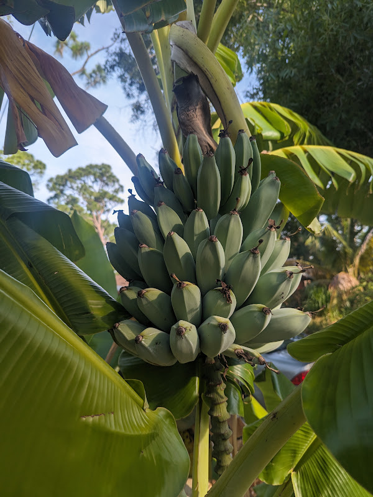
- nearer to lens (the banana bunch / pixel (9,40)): banana bunch
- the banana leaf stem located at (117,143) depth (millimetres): 976
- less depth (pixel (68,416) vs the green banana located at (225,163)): pixel (68,416)
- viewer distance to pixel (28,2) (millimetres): 691
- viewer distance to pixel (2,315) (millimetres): 460
